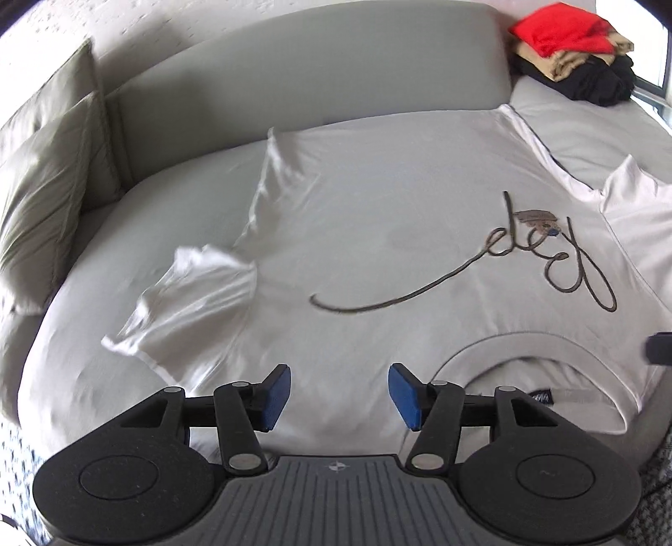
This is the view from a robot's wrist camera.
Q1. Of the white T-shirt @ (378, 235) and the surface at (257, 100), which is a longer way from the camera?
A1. the surface at (257, 100)

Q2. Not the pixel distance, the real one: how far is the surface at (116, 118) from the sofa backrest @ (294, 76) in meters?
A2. 0.471m

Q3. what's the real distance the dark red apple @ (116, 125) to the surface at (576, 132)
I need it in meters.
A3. I'd need a view that shows the dark red apple, and this one doesn't.

